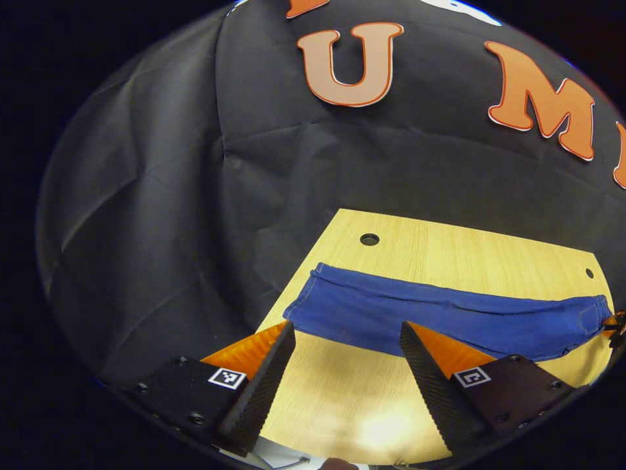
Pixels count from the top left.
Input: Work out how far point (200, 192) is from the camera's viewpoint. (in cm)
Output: 56 cm
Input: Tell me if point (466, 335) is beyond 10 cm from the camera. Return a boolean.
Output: true
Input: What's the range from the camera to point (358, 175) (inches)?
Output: 19 in
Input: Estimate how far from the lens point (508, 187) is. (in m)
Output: 0.31 m
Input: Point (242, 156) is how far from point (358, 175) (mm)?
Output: 329 mm
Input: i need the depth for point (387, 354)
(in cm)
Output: 23 cm
